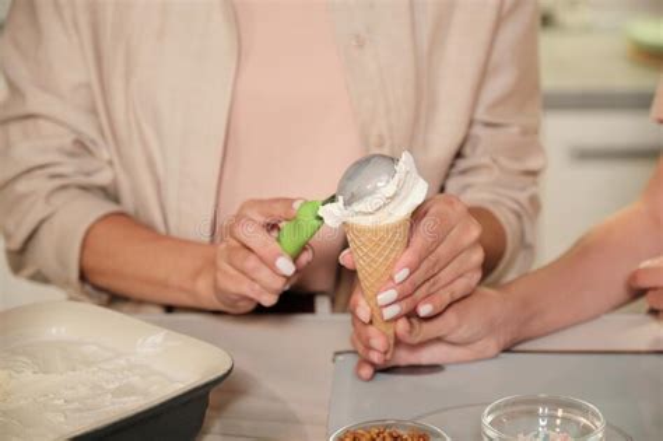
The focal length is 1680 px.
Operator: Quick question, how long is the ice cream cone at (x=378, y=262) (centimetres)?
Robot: Probably 11.3 cm.
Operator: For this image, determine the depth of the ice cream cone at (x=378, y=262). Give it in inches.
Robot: Maybe 59.2 in.
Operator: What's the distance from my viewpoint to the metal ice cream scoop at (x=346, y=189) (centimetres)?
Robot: Maybe 148.2 cm.
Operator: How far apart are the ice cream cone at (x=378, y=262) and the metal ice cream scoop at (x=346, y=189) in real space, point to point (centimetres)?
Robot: It comes to 7.4 cm.
